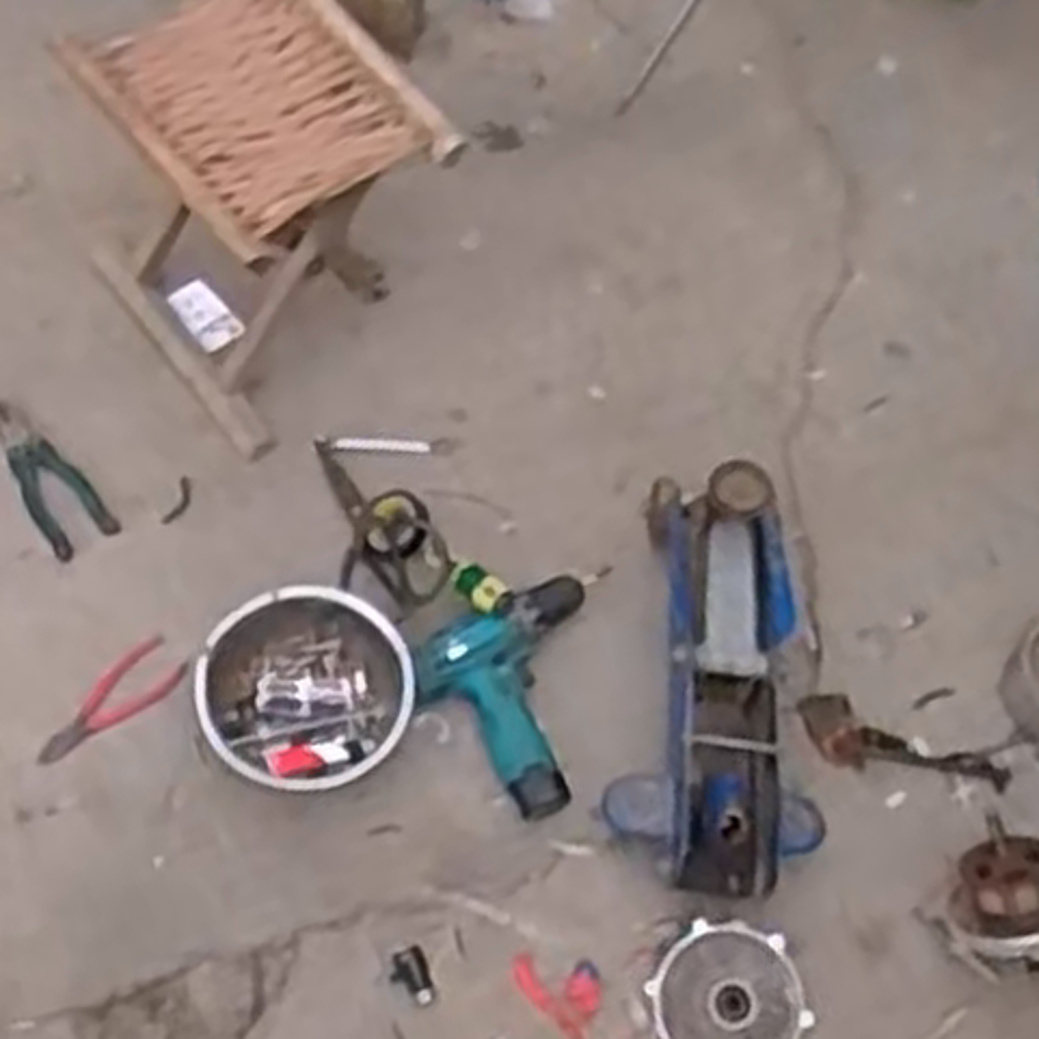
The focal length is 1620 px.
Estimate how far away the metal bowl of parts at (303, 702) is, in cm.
142.5
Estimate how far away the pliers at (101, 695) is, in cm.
144.0
